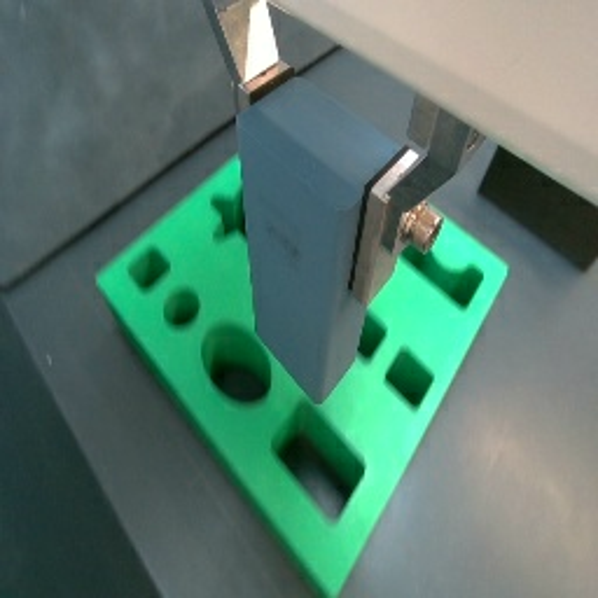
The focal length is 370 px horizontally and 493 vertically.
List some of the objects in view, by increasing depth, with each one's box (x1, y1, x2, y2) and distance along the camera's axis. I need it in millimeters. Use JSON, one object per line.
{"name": "green shape sorting board", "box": [98, 159, 507, 596], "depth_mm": 262}
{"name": "black block", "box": [479, 147, 598, 269], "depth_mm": 347}

